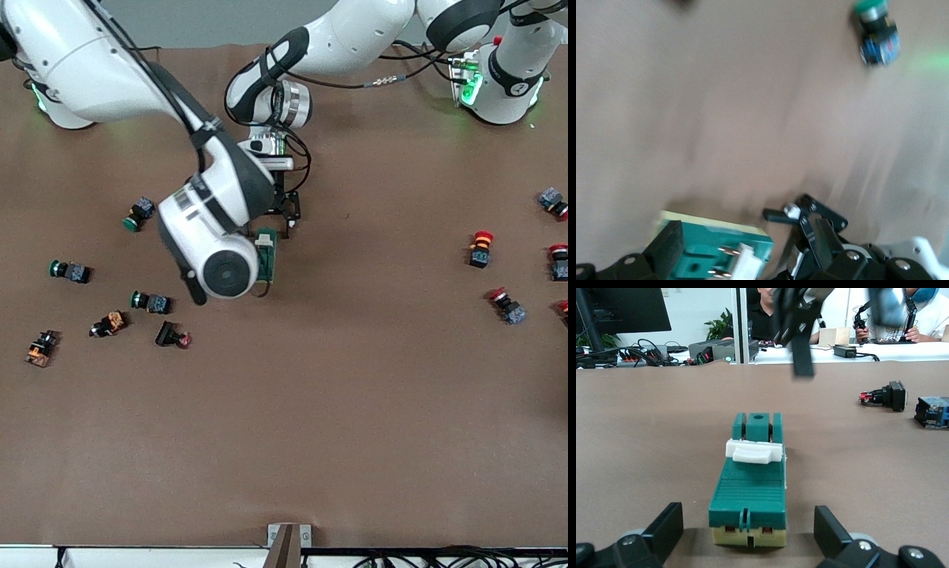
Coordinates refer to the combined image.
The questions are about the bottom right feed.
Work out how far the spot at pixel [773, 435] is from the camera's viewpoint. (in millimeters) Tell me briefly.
The spot at pixel [773, 435] sits about 178 millimetres away.

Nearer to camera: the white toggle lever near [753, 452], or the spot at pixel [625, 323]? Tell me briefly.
I'd say the white toggle lever near [753, 452].

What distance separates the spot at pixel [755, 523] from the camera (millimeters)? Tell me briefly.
Maybe 124 millimetres.

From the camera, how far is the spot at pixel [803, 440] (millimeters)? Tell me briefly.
The depth is 255 millimetres.

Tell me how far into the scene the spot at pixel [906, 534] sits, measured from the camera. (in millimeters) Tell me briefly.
Its depth is about 141 millimetres.

